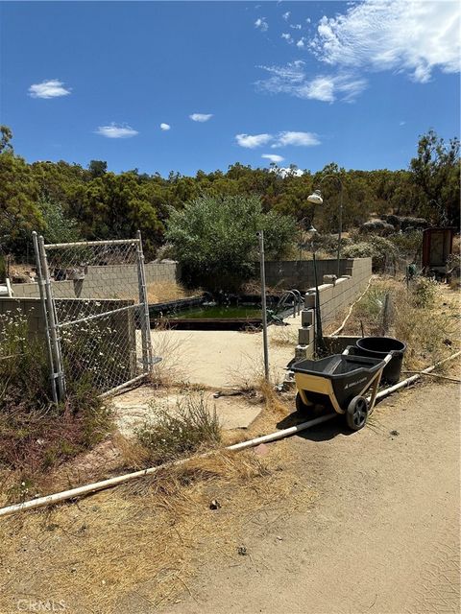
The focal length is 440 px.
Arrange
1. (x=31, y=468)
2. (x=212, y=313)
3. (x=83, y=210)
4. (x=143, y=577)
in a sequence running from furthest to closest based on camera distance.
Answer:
(x=83, y=210), (x=212, y=313), (x=31, y=468), (x=143, y=577)

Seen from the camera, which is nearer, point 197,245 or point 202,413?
point 202,413

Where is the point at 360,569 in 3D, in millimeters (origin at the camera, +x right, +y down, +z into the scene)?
(682, 1376, 2285)

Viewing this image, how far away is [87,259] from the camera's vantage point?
14.1m

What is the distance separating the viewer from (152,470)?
3176mm

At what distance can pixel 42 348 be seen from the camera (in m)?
4.15

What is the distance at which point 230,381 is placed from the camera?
5.54m

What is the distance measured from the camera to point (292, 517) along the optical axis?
2756 millimetres

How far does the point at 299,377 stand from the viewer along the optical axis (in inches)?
159

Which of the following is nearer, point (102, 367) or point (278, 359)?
point (102, 367)

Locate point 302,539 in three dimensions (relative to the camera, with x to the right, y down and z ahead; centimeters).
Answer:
(42, 136, 254)

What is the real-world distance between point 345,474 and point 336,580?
111 cm

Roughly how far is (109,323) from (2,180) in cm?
1279

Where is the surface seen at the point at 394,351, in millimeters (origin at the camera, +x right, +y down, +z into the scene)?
(1846, 504, 4918)

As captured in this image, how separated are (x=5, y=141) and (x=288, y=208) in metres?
16.9

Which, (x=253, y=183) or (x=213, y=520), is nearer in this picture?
(x=213, y=520)

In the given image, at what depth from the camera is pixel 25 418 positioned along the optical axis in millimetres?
3672

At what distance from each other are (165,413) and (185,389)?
146 centimetres

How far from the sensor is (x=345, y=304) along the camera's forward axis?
10.2 m

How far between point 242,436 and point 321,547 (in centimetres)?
144

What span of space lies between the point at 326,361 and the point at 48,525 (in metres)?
2.87

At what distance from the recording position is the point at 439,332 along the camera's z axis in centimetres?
690

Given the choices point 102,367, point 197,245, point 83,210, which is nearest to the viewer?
point 102,367
